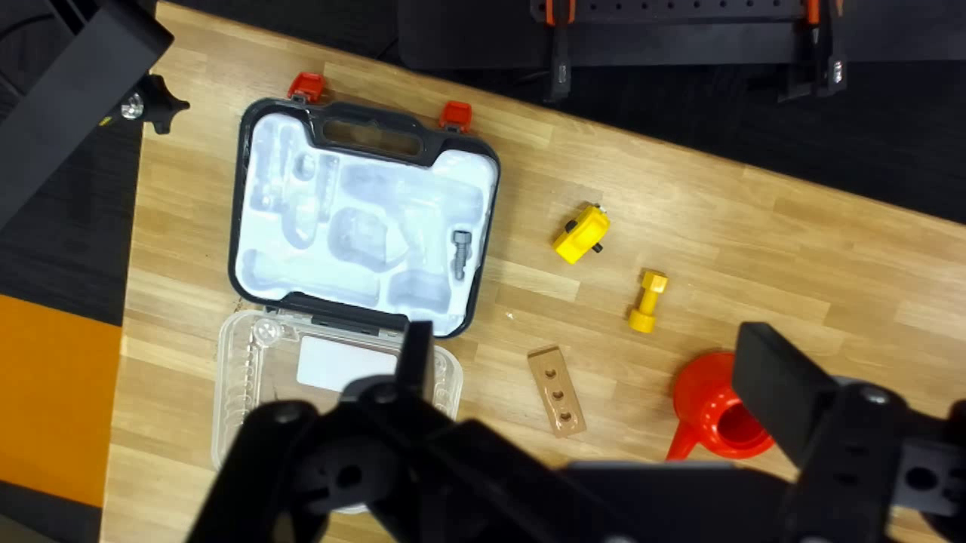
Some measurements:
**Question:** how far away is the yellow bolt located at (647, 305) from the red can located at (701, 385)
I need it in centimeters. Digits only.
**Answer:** 10.7

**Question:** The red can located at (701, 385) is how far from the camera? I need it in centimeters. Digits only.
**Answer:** 61.9

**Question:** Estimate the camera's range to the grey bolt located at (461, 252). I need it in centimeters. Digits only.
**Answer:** 60.4

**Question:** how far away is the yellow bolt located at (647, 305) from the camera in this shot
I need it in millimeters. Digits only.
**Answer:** 629

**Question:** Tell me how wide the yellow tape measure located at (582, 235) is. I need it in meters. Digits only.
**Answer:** 0.046

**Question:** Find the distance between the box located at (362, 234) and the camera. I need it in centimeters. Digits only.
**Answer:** 61.2

